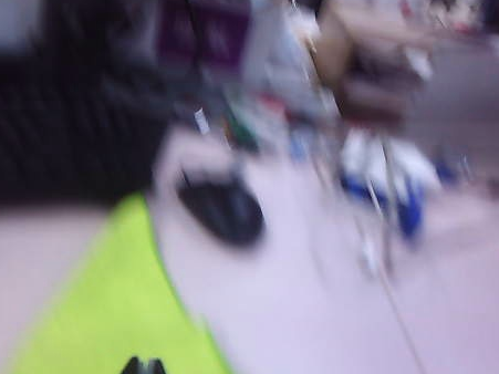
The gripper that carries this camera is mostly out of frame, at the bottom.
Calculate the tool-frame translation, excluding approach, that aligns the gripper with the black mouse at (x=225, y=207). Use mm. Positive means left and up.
[-34, -178]
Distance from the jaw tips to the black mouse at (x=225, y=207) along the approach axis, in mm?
319
